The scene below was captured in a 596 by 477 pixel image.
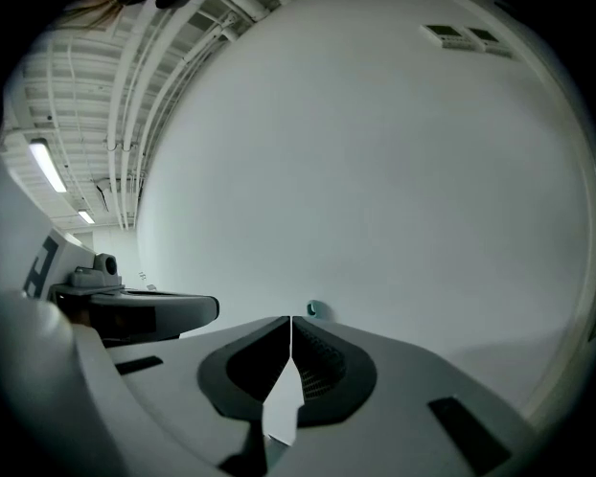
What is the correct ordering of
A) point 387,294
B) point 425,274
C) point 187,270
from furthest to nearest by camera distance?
point 187,270 → point 387,294 → point 425,274

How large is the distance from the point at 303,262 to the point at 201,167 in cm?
49.0

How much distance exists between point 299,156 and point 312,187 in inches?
2.60

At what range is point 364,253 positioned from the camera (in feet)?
0.634

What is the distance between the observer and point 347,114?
0.187 meters

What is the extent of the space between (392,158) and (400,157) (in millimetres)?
11

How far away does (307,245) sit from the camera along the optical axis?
0.782 ft

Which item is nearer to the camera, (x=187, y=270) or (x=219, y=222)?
(x=219, y=222)

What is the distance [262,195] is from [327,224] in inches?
5.93

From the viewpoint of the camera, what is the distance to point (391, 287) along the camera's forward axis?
0.574 feet

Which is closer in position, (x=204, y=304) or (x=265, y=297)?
(x=204, y=304)

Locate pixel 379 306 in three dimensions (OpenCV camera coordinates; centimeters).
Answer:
(11.9, 9.7, 18.3)

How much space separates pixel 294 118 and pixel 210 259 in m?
0.428

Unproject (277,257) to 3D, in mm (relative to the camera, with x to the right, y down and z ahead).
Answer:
(-39, 36, 272)

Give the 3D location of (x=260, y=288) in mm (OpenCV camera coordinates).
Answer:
(-82, 110, 300)

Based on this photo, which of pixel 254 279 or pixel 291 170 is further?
pixel 254 279

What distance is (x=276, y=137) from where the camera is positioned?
0.853 feet

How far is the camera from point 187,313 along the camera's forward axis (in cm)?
8.0

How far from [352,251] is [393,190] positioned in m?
0.102

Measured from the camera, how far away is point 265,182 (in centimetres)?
27.8

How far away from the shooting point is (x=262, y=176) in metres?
0.283

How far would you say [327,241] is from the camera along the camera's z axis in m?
0.220

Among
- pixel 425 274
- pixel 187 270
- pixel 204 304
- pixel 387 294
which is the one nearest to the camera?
pixel 204 304
